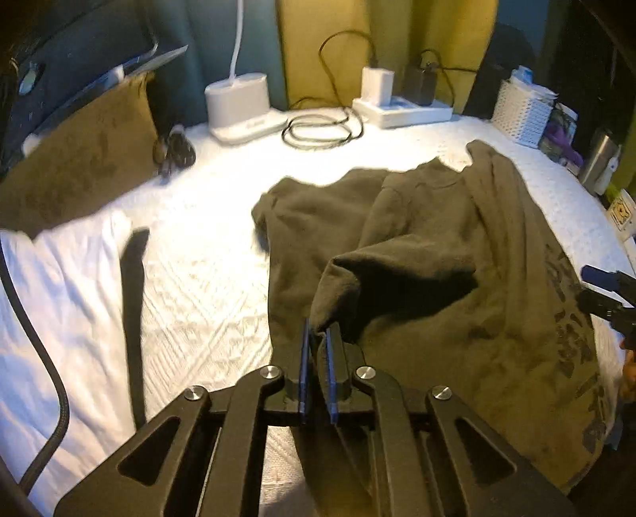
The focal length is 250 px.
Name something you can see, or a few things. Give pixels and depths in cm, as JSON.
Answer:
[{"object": "white quilted bed cover", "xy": [190, 278], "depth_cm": 16.7}, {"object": "dark olive sweatshirt", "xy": [457, 246], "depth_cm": 15.1}]

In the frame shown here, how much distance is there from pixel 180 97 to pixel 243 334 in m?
0.35

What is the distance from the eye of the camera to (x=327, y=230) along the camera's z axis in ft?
0.56

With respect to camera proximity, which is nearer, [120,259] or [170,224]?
[120,259]

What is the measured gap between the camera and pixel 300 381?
0.07 metres

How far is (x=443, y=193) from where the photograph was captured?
0.19 metres

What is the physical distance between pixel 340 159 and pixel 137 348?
0.26 metres

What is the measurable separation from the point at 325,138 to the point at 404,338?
0.829 ft

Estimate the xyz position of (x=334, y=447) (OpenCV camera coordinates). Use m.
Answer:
(0.009, 0.094, 0.100)

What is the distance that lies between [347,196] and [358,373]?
147mm

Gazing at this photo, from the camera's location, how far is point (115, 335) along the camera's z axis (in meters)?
0.12

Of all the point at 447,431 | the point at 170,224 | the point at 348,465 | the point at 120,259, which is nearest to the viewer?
the point at 447,431

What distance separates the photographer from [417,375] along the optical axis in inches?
4.53

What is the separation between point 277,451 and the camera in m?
0.11

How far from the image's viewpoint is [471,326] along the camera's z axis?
0.12 meters

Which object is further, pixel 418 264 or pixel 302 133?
pixel 302 133

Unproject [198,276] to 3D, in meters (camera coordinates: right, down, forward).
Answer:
(-0.088, 0.009, 0.168)

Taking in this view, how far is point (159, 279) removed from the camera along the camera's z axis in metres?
0.17
